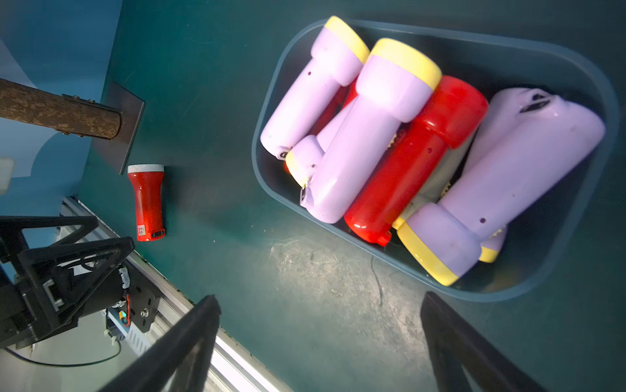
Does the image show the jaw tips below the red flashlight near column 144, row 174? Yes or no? Yes.
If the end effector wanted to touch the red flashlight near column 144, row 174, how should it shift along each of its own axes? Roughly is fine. 27 cm left, 5 cm down, 25 cm forward.
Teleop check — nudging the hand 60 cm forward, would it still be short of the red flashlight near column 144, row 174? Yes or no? No.
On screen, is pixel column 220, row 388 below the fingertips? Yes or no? Yes.
